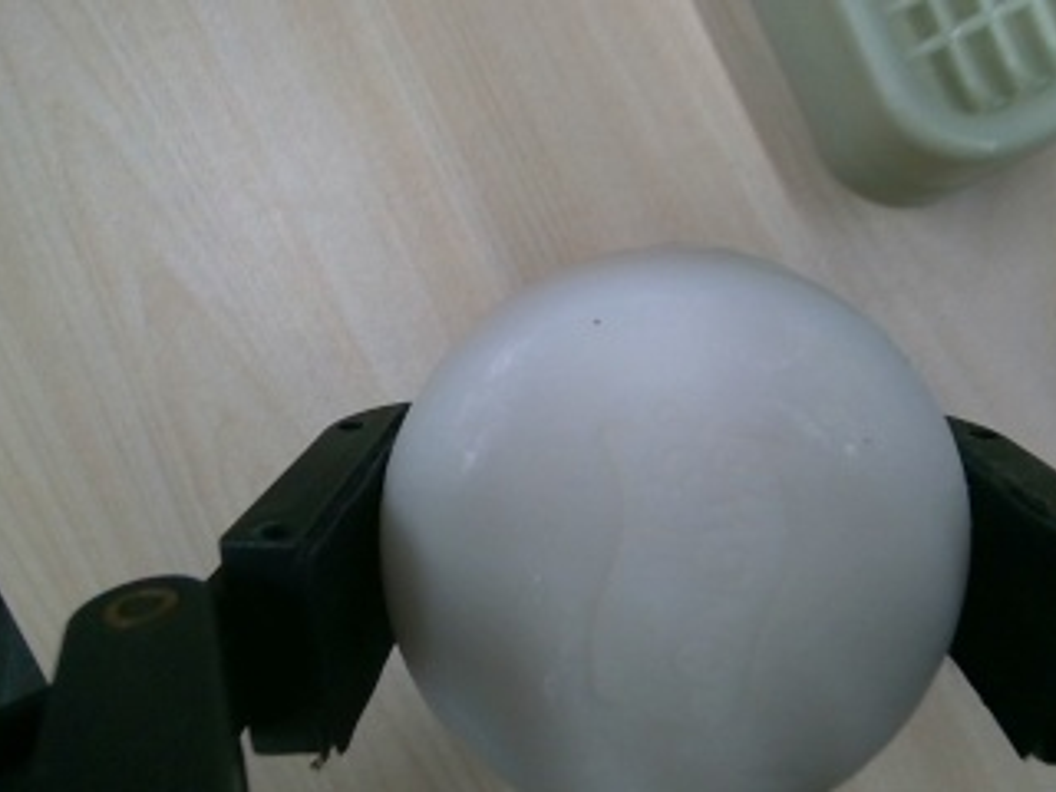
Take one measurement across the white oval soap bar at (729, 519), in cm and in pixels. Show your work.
Physical size ~ 6.0 cm
Endpoints: (384, 519), (968, 519)
Apparent size = 968 - 384 = 584 px
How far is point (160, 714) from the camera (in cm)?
5.2
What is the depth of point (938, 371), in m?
0.160
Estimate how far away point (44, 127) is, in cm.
16.2
